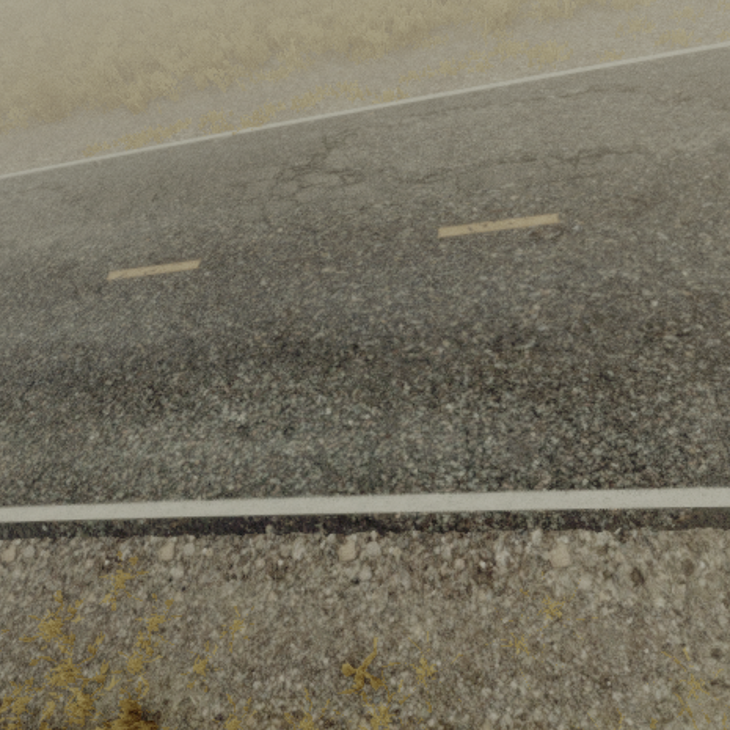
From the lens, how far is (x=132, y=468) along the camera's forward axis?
589 centimetres

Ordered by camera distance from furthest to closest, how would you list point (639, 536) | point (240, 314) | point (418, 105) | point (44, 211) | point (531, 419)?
point (44, 211) → point (418, 105) → point (240, 314) → point (531, 419) → point (639, 536)

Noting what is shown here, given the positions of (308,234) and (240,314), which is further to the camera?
(308,234)

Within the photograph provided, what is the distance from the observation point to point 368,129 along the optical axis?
873 cm

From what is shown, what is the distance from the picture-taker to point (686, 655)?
3.46 metres

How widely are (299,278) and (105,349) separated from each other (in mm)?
2744

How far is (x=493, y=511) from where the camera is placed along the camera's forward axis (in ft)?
14.6

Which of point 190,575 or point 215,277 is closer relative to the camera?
point 190,575

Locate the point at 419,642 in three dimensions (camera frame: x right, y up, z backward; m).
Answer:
(0.48, -2.40, -4.11)

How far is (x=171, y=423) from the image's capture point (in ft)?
20.0

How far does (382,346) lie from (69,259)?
5748 mm

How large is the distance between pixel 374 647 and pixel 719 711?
2.63 m

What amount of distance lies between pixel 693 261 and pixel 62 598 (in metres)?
7.63

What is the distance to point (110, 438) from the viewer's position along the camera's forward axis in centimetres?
622

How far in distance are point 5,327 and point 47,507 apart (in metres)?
3.42

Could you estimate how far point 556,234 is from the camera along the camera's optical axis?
19.9ft

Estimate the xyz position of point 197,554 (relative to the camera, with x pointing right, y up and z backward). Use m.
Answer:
(-1.69, -1.96, -5.19)

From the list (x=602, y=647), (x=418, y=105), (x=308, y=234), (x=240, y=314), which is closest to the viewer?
(x=602, y=647)

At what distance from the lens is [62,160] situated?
37.5 ft

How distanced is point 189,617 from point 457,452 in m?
3.05

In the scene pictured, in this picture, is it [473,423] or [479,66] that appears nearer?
[473,423]

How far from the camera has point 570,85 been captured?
798cm

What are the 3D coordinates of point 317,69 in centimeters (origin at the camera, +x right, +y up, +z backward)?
(-89, 597, -1098)
